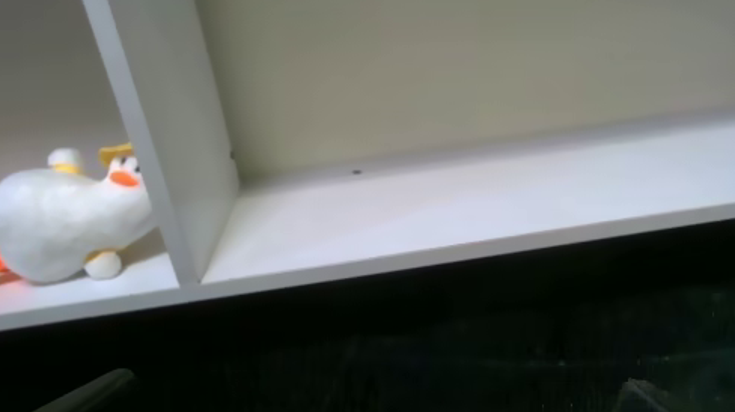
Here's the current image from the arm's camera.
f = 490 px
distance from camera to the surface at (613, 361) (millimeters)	325
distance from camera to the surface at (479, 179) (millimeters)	396
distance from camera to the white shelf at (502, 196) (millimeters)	366
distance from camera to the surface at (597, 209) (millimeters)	332
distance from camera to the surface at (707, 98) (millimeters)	465
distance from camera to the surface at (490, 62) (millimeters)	429
